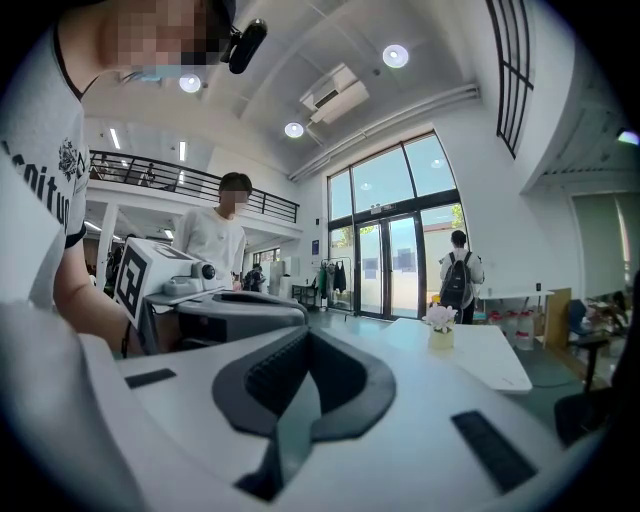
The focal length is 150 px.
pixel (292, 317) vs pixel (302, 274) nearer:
pixel (292, 317)
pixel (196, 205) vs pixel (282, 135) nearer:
pixel (196, 205)
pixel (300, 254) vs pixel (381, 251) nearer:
pixel (381, 251)
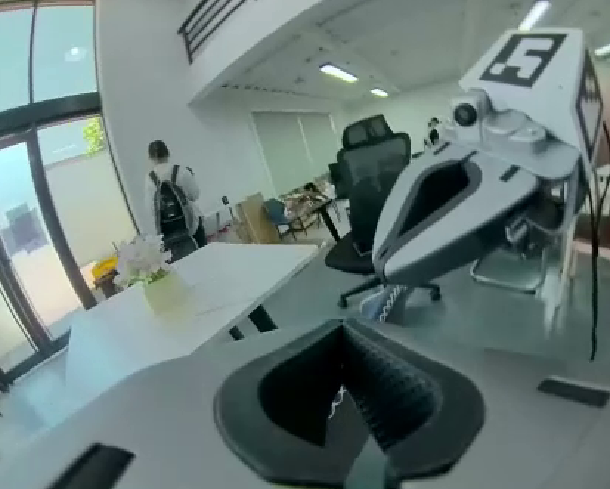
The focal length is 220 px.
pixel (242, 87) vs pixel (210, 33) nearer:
pixel (210, 33)
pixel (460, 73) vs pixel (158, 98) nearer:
pixel (158, 98)
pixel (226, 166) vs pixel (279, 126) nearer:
pixel (226, 166)
